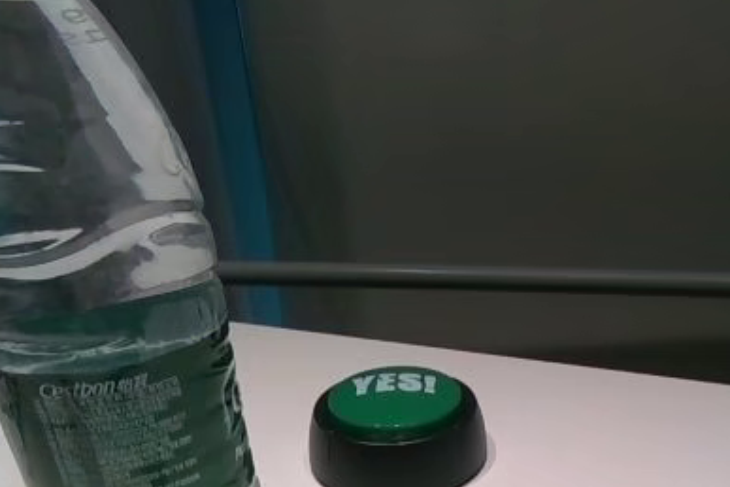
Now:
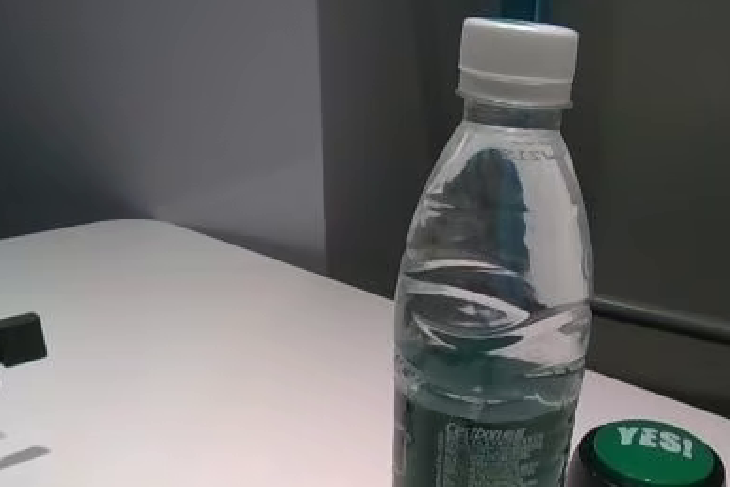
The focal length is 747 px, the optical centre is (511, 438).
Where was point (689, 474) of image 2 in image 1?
[434, 410]
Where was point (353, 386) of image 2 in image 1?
hidden
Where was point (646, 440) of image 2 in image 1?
[382, 385]
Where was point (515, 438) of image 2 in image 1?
[137, 387]
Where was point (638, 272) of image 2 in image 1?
[401, 239]
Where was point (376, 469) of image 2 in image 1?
hidden
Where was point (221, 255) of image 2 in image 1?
out of view
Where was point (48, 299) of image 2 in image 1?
out of view
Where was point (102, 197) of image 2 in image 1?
out of view
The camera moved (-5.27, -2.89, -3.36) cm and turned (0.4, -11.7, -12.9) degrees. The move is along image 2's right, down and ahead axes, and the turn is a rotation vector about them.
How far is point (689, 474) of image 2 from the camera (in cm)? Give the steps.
Match in image 1: (434, 410)
Lens distortion: small
With the camera's turn undone = (434, 410) rotated by (-0.4, 11.7, 12.9) degrees = (593, 416)
Parallax in x = 593 - 689 = -96 px
Pixels from centre = 593 - 511 = 82 px
Depth = (focal length × move right - pixels from centre × move ahead) / parallax = (747 × (-5.27) - 82 × (-3.36)) / (-96) = (-3936.69 - (-275.52)) / (-96) = -3661.17 / (-96) = 38.1 cm
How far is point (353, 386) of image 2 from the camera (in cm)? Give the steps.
Match in image 1: hidden, so can't triangulate
Depth ≈ 50.4 cm
